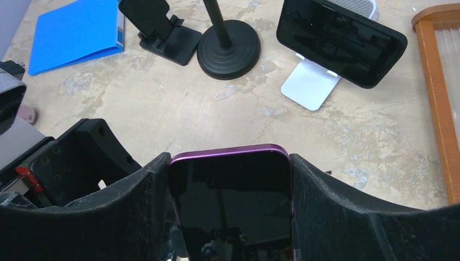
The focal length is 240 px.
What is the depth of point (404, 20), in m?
0.363
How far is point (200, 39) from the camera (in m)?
0.415
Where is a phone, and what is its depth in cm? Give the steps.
Pixel: (337, 38)
Opposite edges: (281, 15), (393, 65)
Apparent size = √((393 - 281)² + (65 - 15)²) = 123 px
Real size ≈ 14.8 cm
Distance = focal length · real size / apparent size = 240 · 14.8 / 123 = 28.9 cm
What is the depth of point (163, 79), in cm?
42.5
